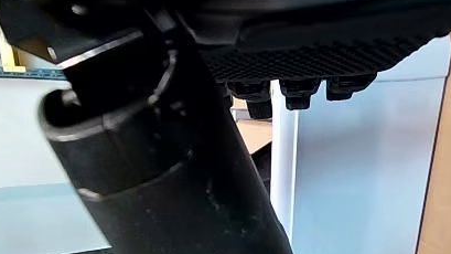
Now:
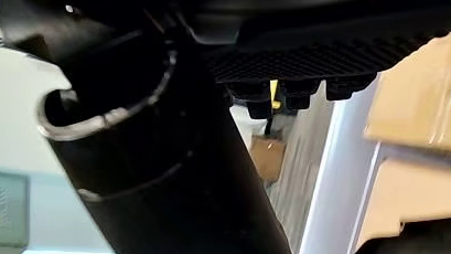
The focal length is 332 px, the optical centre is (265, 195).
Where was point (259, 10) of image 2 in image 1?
on the gripper
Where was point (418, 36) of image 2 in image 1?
on the gripper
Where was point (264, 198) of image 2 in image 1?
on the gripper
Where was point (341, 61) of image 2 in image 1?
on the gripper
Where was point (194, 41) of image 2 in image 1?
on the gripper
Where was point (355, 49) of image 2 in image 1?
on the gripper
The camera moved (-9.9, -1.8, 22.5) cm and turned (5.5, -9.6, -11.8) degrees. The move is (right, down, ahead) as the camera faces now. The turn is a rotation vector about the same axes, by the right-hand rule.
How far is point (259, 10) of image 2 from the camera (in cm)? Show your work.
Same point in image 1: it moves with the camera, so can't triangulate
Depth by eye ≈ 5.0 cm
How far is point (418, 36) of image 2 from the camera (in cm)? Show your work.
Same point in image 1: it moves with the camera, so can't triangulate
Depth by eye ≈ 5.8 cm
